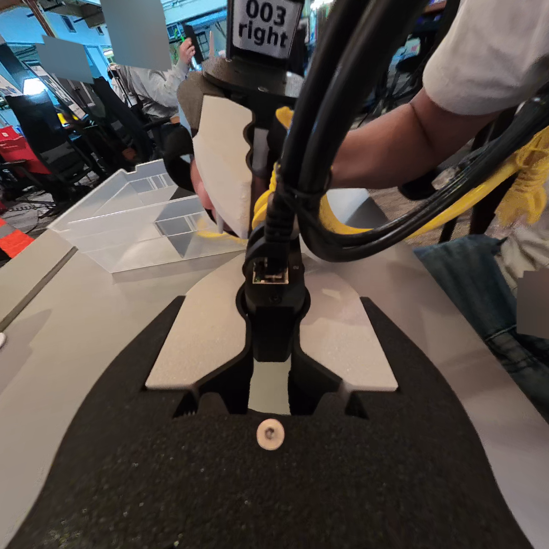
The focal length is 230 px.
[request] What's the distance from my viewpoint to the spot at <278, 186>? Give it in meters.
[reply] 0.064 meters.
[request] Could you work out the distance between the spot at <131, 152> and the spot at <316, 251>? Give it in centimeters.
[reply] 439.7 centimeters.
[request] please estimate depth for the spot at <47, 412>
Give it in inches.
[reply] 9.0 inches.
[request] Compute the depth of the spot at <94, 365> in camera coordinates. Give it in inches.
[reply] 10.1 inches.
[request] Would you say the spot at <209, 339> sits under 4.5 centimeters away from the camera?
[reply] No.
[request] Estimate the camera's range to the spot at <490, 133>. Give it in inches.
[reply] 15.4 inches.
